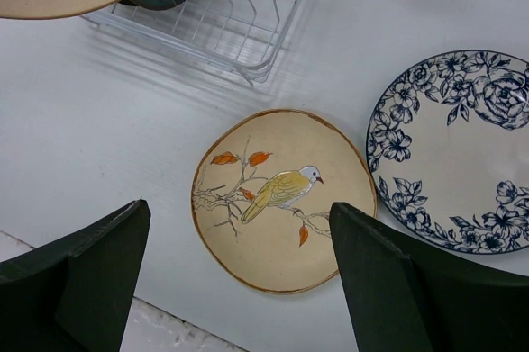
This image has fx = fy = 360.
Would the bird-print bowl at (269, 180) need to travel left to come in line with the gripper, which stays still? (Y/N)
Answer:
Y.
If the dish rack at (232, 24) marks the destination, how far should the bird-print bowl at (269, 180) travel left/right, up/down and forward/back as the camera sees it? Give it in mm. A rough figure will do.
Answer:
Left 44 mm, then up 195 mm, then forward 41 mm.
